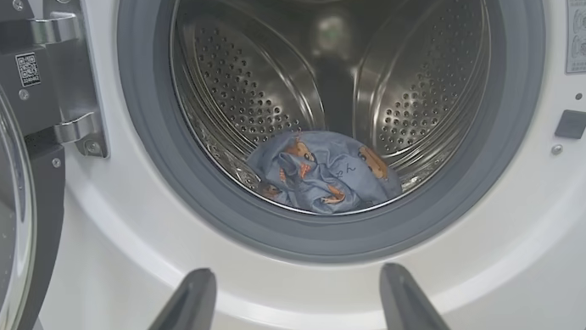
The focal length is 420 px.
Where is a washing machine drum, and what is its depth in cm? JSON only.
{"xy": [353, 23], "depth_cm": 60.2}
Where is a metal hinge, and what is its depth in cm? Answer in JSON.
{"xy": [55, 31], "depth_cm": 28.7}
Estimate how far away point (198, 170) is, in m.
0.382
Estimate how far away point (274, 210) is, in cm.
42.7
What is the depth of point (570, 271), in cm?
37.1
